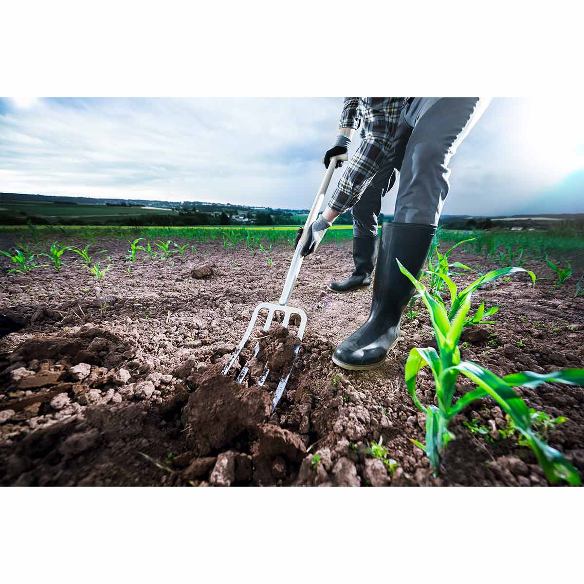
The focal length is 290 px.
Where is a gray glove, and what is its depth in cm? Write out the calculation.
Position in the image: (315, 235)
Edge pixels: (303, 256), (324, 219)
Apparent size = sqrt((324 - 303)**2 + (256 - 219)**2) = 43 px
Physical size ~ 15.2 cm
Depth = focal length * physical size / apparent size = 290 * 15.2 / 43 = 102.5 cm
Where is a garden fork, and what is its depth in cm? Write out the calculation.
Position in the image: (286, 296)
Edge pixels: (256, 383), (335, 155)
Apparent size = sqrt((335 - 256)**2 + (383 - 155)**2) = 241 px
Physical size ~ 81.7 cm
Depth = focal length * physical size / apparent size = 290 * 81.7 / 241 = 98.3 cm
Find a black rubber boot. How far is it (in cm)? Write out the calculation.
Position in the image: (387, 295)
Edge pixels: (356, 369), (416, 224)
Apparent size = sqrt((416 - 356)**2 + (369 - 224)**2) = 157 px
Physical size ~ 44.5 cm
Depth = focal length * physical size / apparent size = 290 * 44.5 / 157 = 82.2 cm
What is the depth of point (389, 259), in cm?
82.7
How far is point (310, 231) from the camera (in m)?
1.024
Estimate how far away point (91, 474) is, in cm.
54.7
